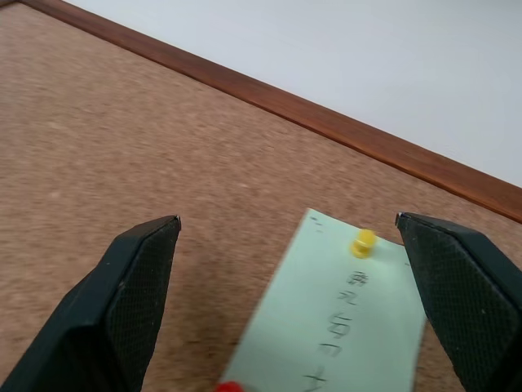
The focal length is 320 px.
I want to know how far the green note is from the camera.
10.3 centimeters
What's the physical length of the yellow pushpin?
1.1 centimeters
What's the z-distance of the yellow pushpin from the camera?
11.1 centimeters
